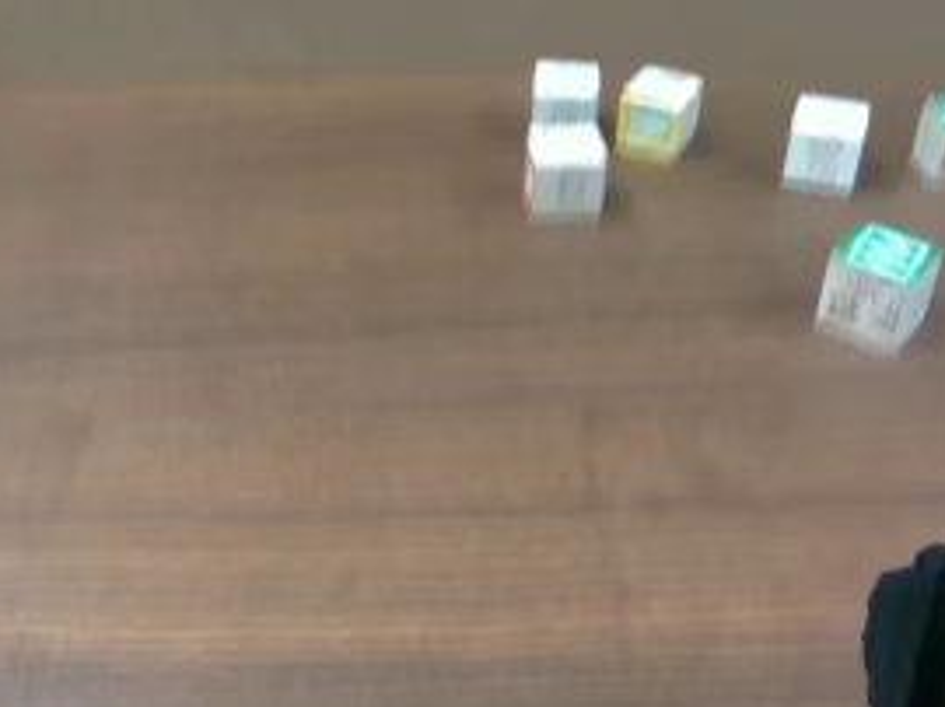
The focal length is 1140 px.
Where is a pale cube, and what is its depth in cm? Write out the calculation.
Position in the image: (827, 134)
Endpoints: (816, 190), (834, 101)
Apparent size = √((834 - 816)² + (190 - 101)²) = 91 px
Physical size ≈ 4.0 cm
Depth = focal length · physical size / apparent size = 1140 · 4.0 / 91 = 50.1 cm
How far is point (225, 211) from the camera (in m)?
0.488
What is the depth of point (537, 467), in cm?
35.0
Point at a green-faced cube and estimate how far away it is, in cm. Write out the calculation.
Position in the image: (883, 271)
Endpoints: (859, 343), (896, 233)
Apparent size = √((896 - 859)² + (343 - 233)²) = 116 px
Physical size ≈ 4.1 cm
Depth = focal length · physical size / apparent size = 1140 · 4.1 / 116 = 40.3 cm
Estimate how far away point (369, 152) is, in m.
0.535
